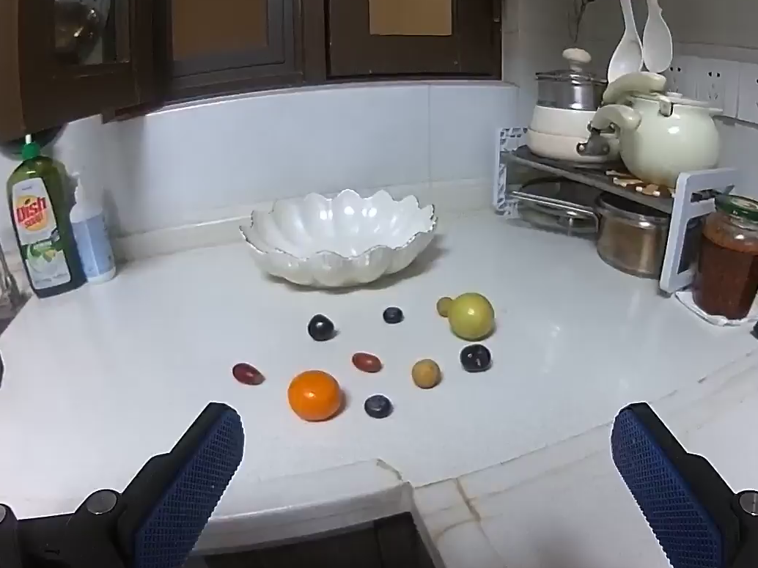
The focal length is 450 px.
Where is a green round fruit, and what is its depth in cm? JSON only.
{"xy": [471, 314], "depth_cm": 45.4}
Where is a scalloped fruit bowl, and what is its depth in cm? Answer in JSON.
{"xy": [345, 238], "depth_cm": 72.3}
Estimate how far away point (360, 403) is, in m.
0.382
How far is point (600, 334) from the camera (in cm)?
47.5
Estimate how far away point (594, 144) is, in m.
0.656
